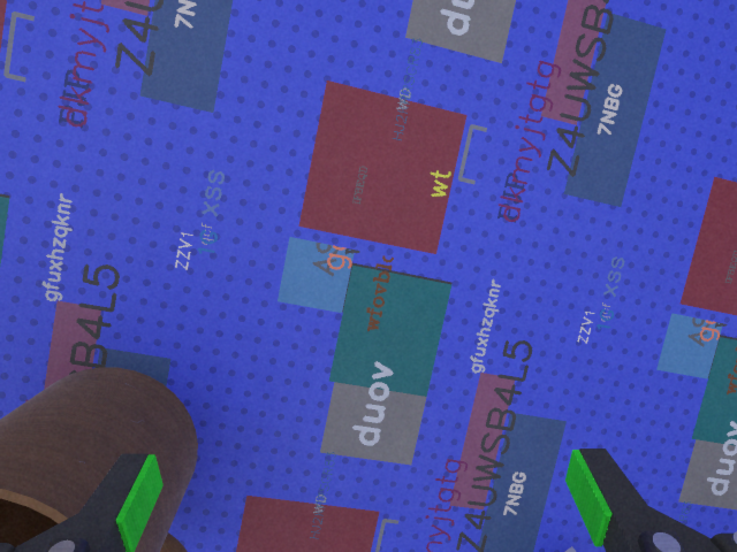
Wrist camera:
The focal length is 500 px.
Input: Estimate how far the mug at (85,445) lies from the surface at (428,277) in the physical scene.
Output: 6.8in
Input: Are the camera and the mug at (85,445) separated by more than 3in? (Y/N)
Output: Y
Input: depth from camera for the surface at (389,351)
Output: 10.7in
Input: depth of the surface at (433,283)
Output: 10.7in
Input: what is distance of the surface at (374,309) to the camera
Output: 10.6in
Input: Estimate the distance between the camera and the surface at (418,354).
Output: 10.8in
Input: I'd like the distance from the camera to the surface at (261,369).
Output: 10.4in
